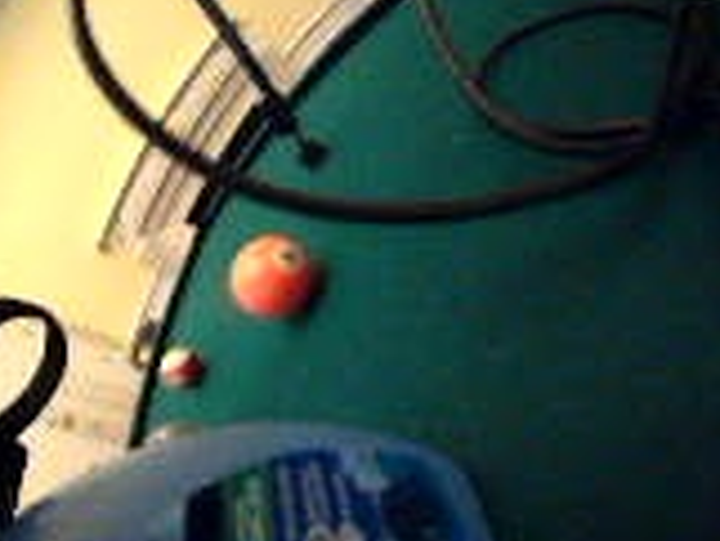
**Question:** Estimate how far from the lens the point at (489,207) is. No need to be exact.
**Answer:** Its depth is about 10 centimetres.

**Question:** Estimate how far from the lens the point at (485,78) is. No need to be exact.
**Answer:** Its depth is about 20 centimetres.

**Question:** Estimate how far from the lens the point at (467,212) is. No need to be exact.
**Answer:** Its depth is about 10 centimetres.

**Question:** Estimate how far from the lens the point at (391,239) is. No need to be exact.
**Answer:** Its depth is about 21 centimetres.

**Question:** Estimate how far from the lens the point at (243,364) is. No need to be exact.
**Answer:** Its depth is about 32 centimetres.

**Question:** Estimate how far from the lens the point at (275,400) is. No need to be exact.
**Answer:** Its depth is about 24 centimetres.

